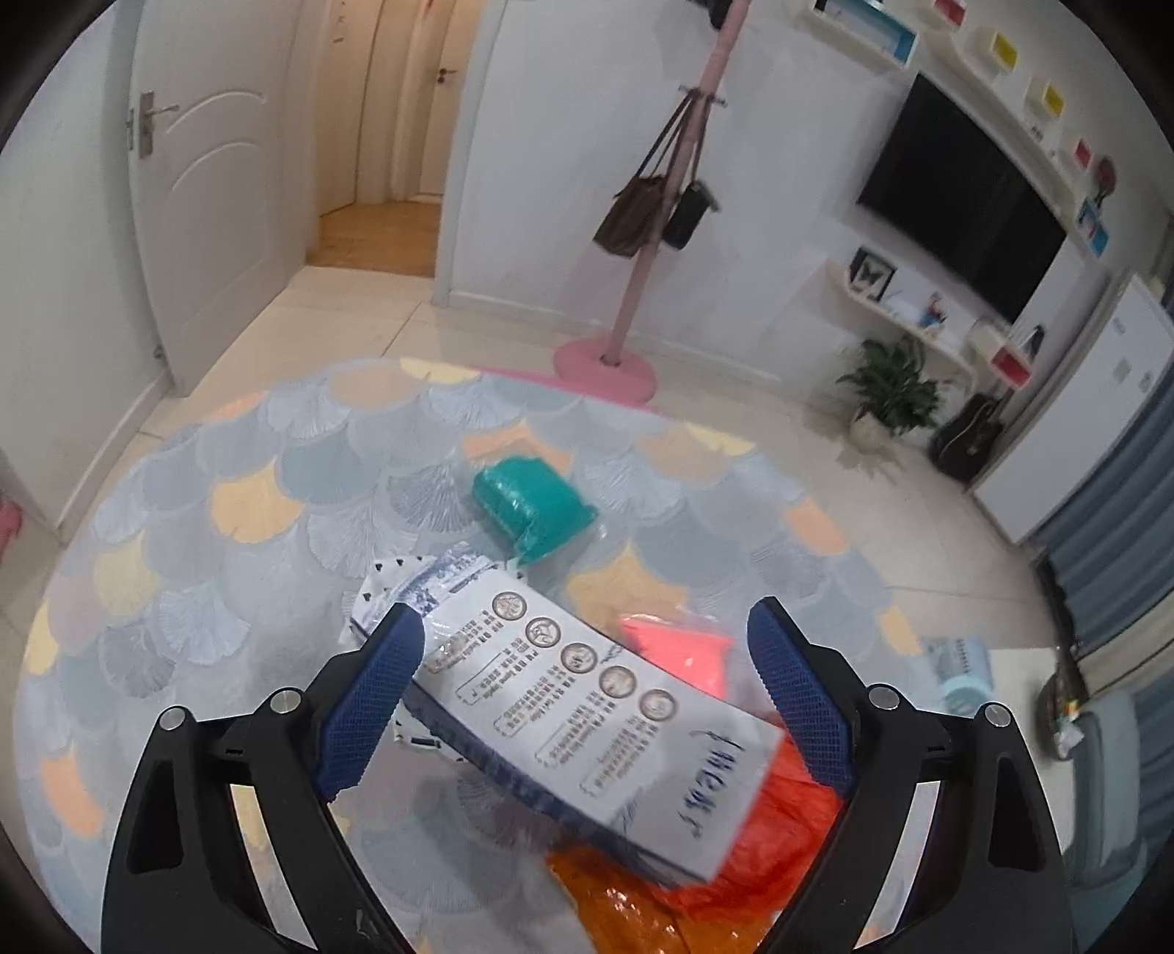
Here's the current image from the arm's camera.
[INFO] grip width for the teal crumpled bag located at [533, 503]: 37 millimeters
[INFO] which farther the white printed carton located at [588, 705] or the scale-pattern cloth located at [221, 529]: The scale-pattern cloth
[INFO] the orange plastic bag located at [783, 834] z-depth: 110 millimeters
